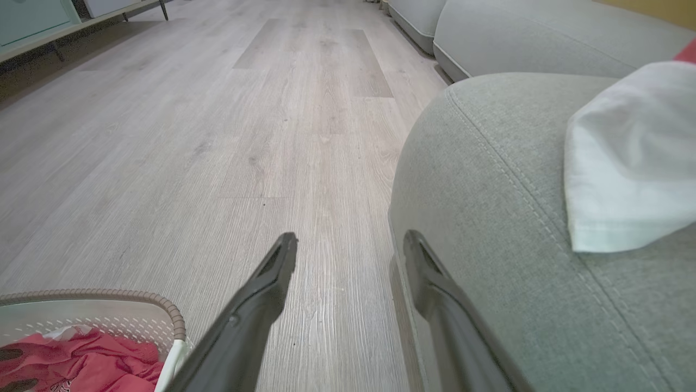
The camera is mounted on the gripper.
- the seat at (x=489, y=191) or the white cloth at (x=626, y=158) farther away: The seat.
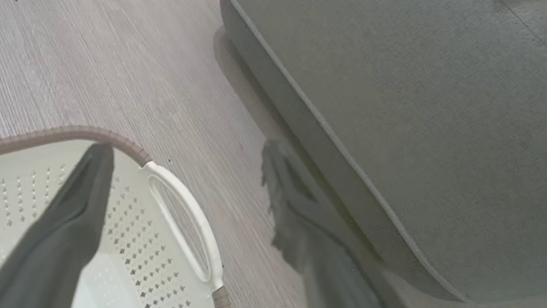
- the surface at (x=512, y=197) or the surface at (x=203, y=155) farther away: The surface at (x=203, y=155).
